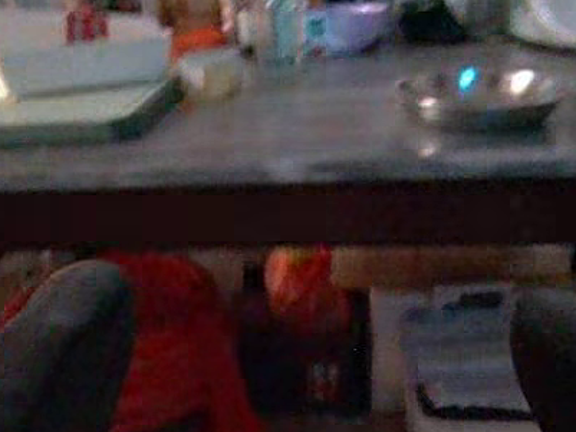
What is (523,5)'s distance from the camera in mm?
877

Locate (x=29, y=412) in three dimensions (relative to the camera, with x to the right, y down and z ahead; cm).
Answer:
(-2.8, 2.1, 6.1)

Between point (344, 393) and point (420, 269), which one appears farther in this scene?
point (344, 393)

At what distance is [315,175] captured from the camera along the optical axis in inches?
18.19

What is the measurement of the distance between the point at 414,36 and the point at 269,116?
0.483 m

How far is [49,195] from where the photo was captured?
0.488m

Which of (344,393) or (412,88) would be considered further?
(344,393)

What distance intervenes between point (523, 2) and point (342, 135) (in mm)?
527

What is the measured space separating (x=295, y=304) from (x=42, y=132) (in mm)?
648

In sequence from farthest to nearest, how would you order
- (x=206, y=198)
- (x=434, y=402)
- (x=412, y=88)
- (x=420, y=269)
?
1. (x=420, y=269)
2. (x=434, y=402)
3. (x=412, y=88)
4. (x=206, y=198)

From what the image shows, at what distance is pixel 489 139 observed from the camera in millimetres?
487

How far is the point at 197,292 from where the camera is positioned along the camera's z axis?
78.4 cm

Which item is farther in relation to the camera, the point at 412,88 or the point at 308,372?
the point at 308,372

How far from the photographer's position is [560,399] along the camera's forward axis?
83 millimetres

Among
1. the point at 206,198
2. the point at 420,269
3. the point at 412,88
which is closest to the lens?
the point at 206,198

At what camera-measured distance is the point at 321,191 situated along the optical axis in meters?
0.476

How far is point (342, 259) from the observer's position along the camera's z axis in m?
1.040

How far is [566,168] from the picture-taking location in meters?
0.443

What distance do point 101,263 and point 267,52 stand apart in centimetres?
69.5

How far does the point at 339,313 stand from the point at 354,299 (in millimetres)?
41

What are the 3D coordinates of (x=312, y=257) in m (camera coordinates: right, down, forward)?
(0.045, 0.079, 1.082)

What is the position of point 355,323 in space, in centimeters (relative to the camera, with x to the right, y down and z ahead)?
(12.9, 20.7, 110.1)

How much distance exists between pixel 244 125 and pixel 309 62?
1.086ft
